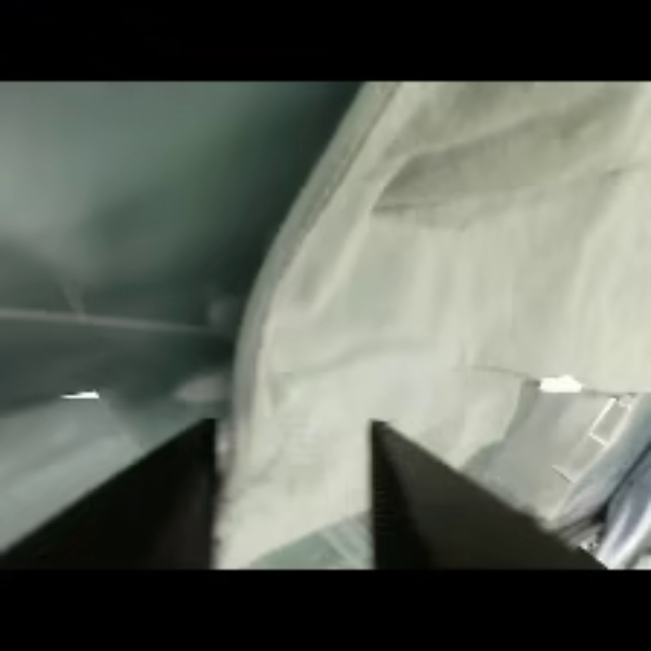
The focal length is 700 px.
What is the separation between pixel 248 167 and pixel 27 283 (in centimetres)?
5.4

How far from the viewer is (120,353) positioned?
0.159 metres

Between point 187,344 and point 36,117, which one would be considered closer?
point 36,117

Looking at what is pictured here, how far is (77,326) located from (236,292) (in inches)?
1.64

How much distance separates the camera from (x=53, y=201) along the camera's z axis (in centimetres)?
12.9

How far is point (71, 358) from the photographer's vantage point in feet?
0.494

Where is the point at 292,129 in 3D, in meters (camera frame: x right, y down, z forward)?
(-0.003, -0.047, 0.157)

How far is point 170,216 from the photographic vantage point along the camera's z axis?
148 millimetres

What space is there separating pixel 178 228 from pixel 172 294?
0.017 metres

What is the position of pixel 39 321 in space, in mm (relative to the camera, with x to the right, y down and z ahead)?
(-53, -3, 141)

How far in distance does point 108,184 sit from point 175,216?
18mm

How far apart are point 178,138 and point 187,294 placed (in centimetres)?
3.7

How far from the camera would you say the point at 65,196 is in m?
0.130

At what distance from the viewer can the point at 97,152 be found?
12.9 centimetres

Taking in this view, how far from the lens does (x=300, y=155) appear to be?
0.163 m

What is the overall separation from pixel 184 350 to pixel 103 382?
0.071 feet

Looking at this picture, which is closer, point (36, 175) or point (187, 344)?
point (36, 175)

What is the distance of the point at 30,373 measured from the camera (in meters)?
0.146

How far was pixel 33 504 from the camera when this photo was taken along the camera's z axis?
166 mm

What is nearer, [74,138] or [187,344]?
[74,138]

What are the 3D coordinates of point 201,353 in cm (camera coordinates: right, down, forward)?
(-2.6, 0.4, 17.7)
